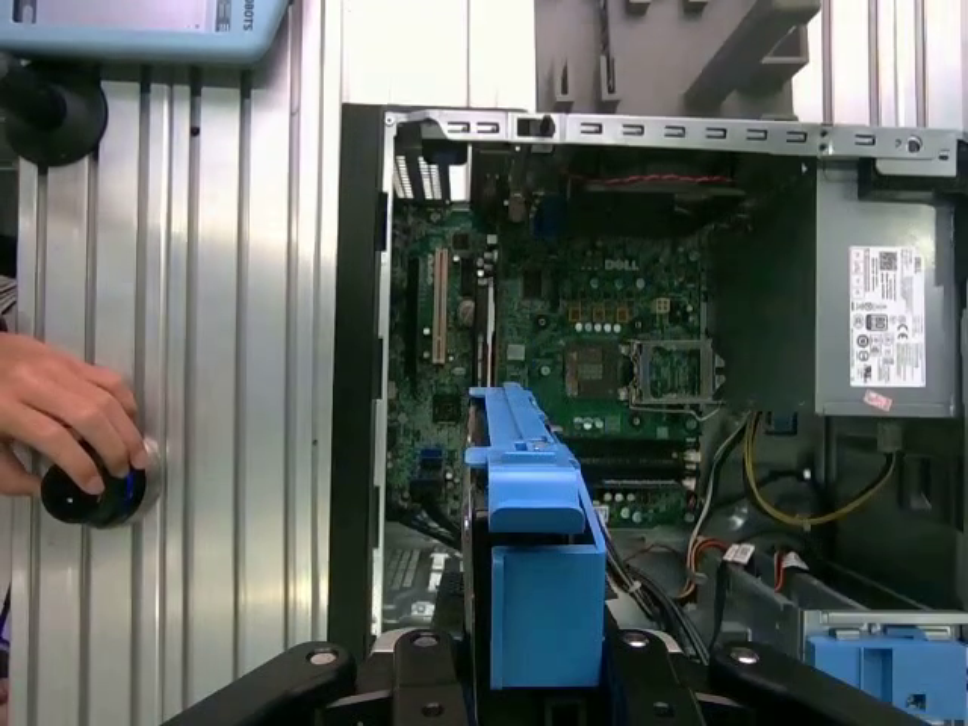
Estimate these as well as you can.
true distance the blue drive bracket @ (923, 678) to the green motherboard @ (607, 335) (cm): 28
